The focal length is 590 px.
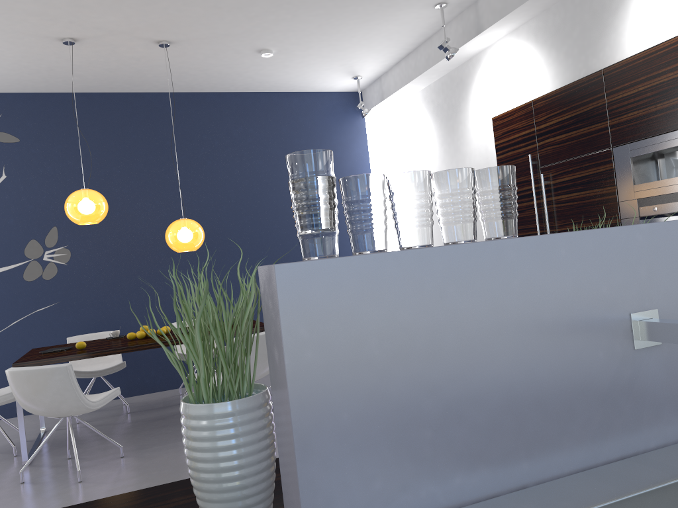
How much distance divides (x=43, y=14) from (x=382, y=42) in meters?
3.17

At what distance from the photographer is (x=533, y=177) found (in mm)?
5232

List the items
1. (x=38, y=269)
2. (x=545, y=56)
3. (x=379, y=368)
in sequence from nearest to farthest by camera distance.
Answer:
(x=379, y=368), (x=545, y=56), (x=38, y=269)

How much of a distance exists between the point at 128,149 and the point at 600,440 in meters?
6.67

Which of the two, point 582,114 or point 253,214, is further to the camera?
point 253,214

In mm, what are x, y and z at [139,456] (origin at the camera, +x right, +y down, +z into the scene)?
(-1485, 1510, 4369)

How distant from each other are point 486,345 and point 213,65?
5966mm

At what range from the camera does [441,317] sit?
0.88 meters

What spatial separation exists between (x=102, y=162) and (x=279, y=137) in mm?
2116

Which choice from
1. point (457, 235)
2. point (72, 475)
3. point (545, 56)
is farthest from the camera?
point (545, 56)

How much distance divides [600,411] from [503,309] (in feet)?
0.85

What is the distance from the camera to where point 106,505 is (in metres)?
1.19

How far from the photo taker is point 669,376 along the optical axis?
1.04 m

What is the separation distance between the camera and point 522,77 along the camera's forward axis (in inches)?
210

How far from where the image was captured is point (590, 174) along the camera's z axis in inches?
182

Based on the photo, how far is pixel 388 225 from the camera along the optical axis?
8211 mm

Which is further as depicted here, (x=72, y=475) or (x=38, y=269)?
(x=38, y=269)

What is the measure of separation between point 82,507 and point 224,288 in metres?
5.98

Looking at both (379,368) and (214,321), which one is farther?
(214,321)

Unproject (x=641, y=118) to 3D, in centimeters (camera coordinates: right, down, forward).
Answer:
(213, -96, 413)

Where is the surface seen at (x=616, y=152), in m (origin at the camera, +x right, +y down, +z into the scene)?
(2.06, -0.75, 4.36)

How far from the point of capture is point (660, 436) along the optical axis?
1025 mm

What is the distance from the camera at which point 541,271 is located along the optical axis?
95 centimetres
